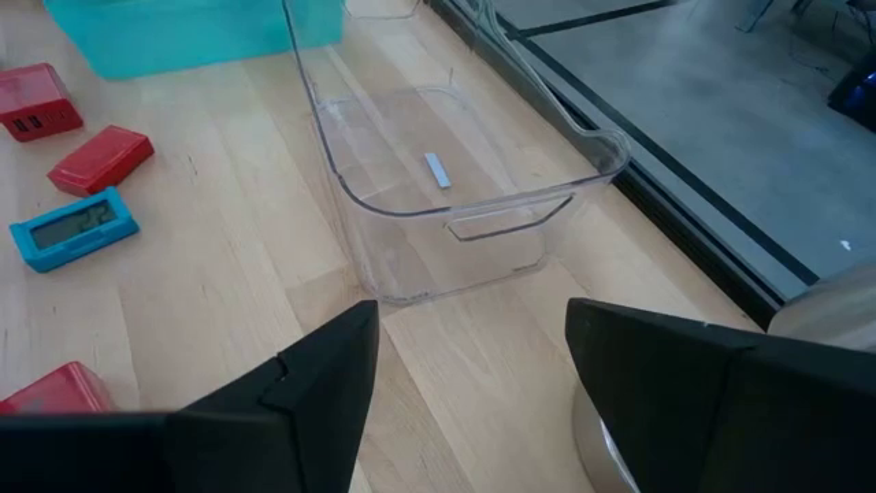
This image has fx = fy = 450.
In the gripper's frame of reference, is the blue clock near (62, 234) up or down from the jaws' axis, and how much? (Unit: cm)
down by 4.1 centimeters
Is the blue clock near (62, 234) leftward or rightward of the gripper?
left
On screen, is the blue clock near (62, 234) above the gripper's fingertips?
yes
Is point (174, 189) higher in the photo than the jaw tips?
yes
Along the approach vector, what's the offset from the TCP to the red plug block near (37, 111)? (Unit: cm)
approx. 25.8 centimeters
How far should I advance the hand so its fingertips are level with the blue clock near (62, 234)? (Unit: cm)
approx. 17.7 centimeters
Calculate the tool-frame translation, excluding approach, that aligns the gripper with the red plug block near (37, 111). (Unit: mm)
left by 319 millimeters, then up by 31 millimeters
